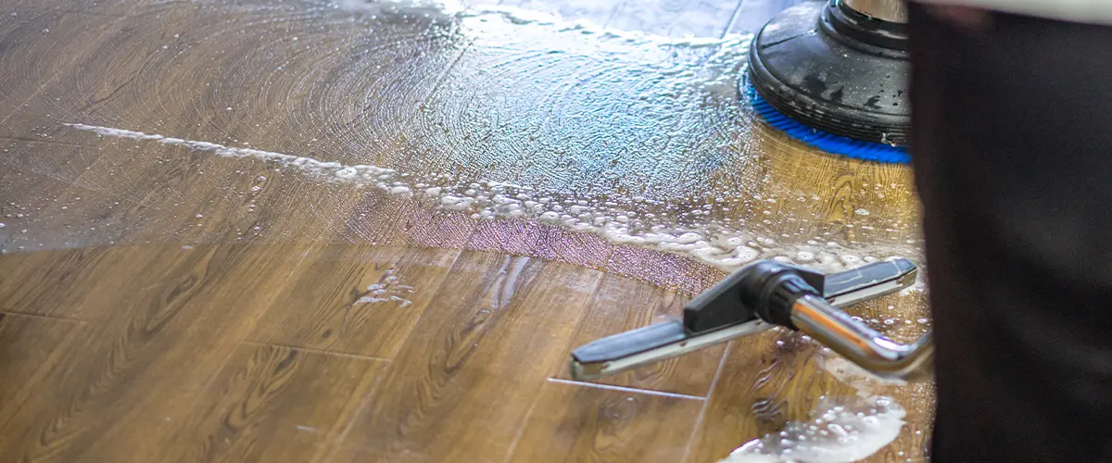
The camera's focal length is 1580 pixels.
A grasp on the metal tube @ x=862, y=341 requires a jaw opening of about 0.04 m.
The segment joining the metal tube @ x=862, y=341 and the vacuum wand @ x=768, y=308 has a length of 0.13 m.
